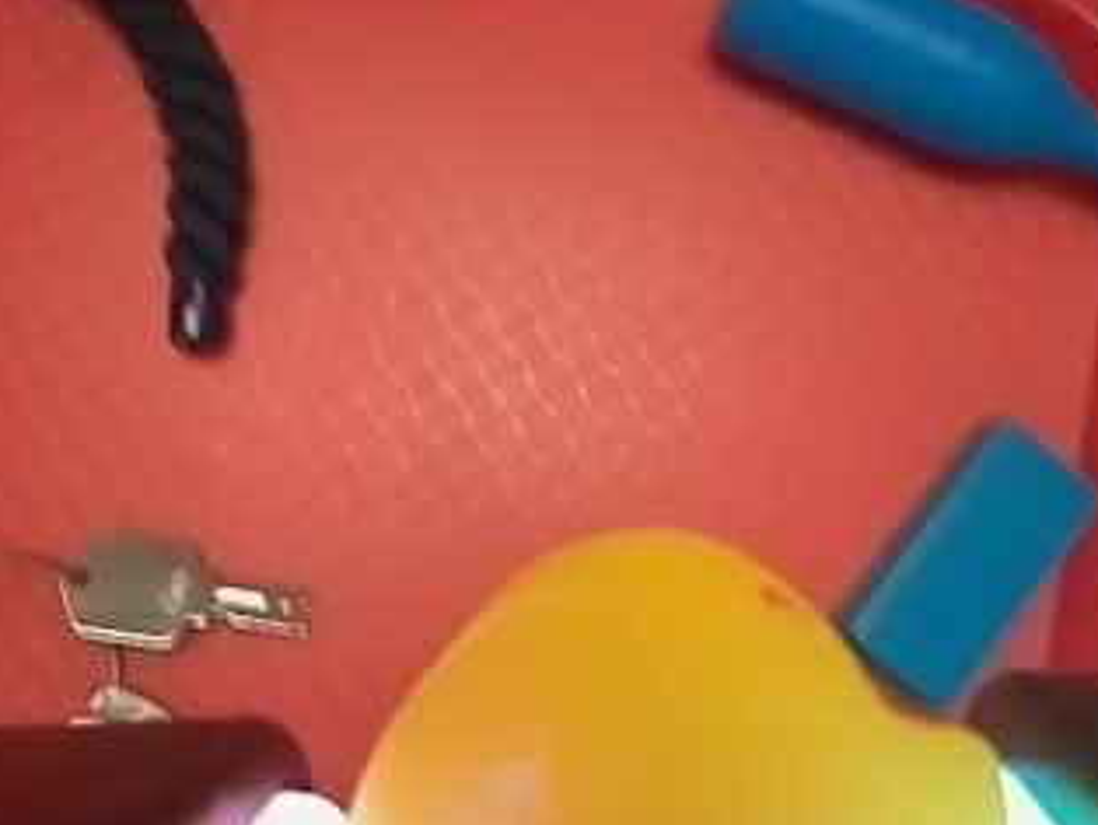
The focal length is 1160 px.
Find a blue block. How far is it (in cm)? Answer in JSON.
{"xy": [970, 557], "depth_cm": 25.6}
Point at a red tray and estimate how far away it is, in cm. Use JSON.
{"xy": [582, 326], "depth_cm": 26.6}
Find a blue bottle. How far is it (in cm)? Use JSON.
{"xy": [928, 61], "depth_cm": 25.7}
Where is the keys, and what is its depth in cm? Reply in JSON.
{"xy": [162, 589], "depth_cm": 24.3}
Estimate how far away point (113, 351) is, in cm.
25.5
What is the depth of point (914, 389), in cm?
27.2
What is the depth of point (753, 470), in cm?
26.6
